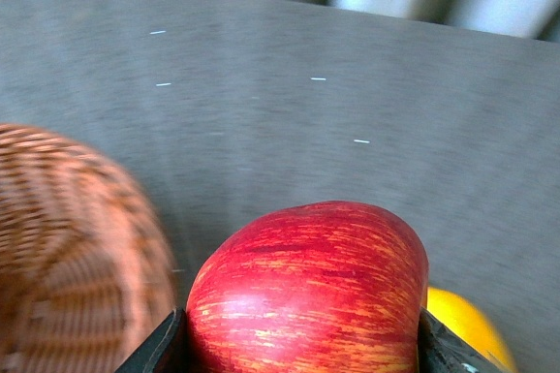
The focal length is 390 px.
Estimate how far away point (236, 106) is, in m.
0.339
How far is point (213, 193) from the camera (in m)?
0.293
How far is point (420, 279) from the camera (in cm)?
9.4
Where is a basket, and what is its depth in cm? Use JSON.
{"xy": [58, 242], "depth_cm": 25.6}
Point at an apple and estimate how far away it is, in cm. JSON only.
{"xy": [305, 302], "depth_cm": 8.1}
